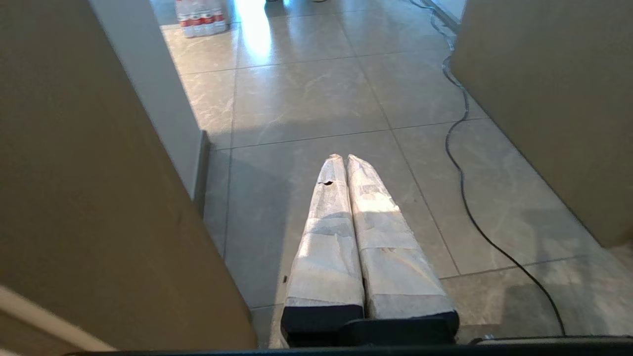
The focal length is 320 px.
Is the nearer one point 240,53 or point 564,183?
point 564,183

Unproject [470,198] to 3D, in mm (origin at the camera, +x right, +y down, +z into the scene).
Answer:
(466, 42, 992)

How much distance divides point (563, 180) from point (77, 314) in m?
1.154

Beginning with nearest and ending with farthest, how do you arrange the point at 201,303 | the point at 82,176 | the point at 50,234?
the point at 50,234, the point at 82,176, the point at 201,303

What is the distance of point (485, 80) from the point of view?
125.0 centimetres

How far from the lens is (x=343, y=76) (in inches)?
59.86

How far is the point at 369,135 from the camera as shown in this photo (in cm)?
121.4

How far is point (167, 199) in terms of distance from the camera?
1.180 ft

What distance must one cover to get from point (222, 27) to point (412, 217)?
163.0 cm

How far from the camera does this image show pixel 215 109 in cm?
136.5

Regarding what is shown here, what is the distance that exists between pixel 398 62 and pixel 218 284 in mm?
1439

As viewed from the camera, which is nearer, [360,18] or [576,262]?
[576,262]

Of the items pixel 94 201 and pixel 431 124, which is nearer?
pixel 94 201

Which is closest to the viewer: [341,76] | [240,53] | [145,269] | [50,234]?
[50,234]

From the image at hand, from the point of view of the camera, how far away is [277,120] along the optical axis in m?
1.296

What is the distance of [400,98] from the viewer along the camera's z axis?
1381 millimetres

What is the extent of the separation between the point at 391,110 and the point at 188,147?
79.9 centimetres

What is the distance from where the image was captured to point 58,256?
0.617 ft

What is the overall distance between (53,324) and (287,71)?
4.981 ft

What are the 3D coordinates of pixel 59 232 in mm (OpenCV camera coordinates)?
(-153, 28, 191)

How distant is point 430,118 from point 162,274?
1181 mm

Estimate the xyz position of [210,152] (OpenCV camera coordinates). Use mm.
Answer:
(-391, -119, 1178)

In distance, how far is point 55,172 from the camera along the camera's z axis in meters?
0.196
